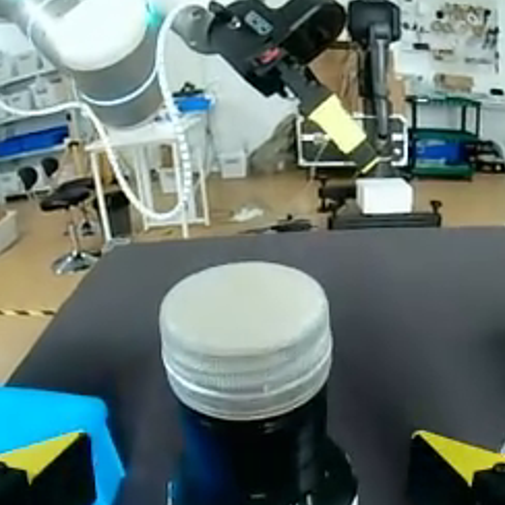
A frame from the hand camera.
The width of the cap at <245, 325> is four centimetres.
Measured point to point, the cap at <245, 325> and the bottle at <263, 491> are four centimetres apart.
